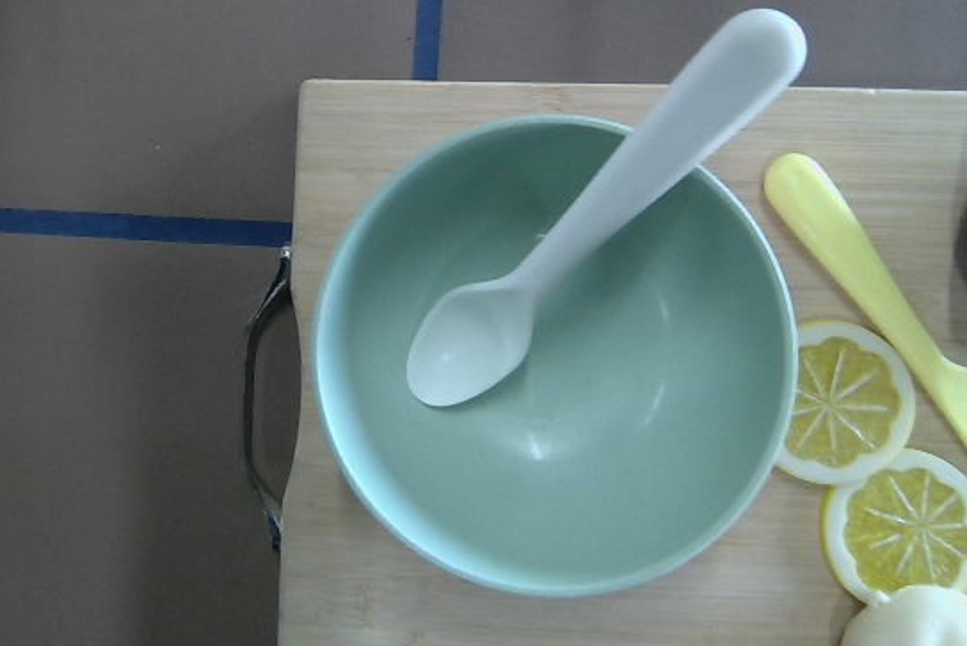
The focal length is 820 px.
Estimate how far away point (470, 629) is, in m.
0.306
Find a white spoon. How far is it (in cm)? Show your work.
Position in the image: (471, 339)
Endpoints: (416, 395), (790, 20)
Size in the image = sqrt((790 - 416)^2 + (395 - 20)^2) = 530 px
Physical size: about 16.2 cm
Distance = focal length * physical size / size in the image = 820 * 16.2 / 530 = 25.1 cm
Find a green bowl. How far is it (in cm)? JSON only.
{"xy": [583, 477], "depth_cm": 26.8}
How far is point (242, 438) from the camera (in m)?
0.325
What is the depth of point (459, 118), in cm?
31.1
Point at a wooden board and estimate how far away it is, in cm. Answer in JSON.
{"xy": [761, 600], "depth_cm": 30.0}
